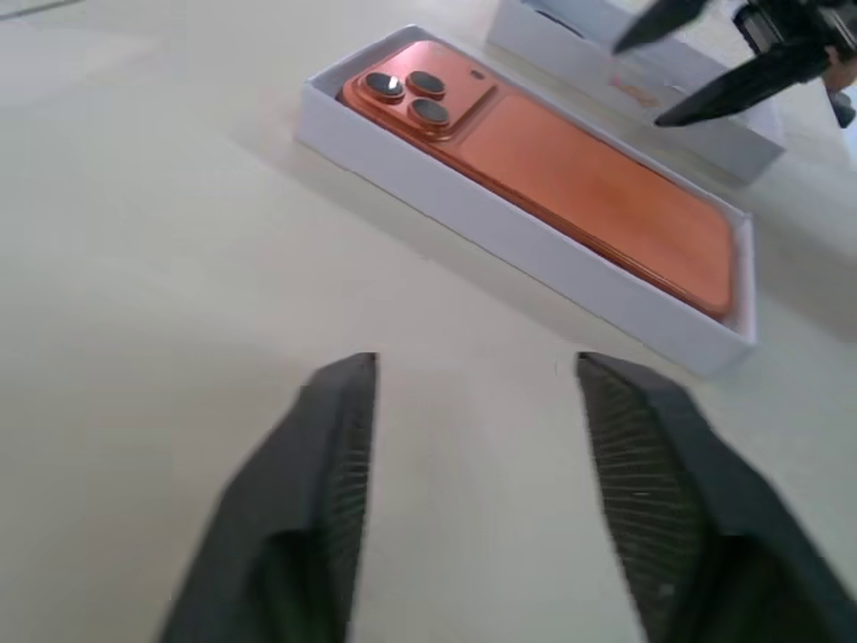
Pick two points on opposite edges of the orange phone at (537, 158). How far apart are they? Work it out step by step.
Real span ≈ 15.8 cm
Edge pixels: (378, 64), (731, 272)
Span in the image = √((731 - 378)² + (272 - 64)²) = 410 px
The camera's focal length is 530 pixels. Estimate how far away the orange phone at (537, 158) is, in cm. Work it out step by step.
Distance from the camera = focal length × real span / span in the image = 530 × 15.8 / 410 = 20.4 cm
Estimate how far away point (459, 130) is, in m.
0.20
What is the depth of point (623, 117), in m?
0.32
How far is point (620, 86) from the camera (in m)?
0.31
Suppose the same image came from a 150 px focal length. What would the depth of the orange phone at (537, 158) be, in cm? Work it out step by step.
Distance from the camera = focal length × real span / span in the image = 150 × 15.8 / 410 = 5.8 cm
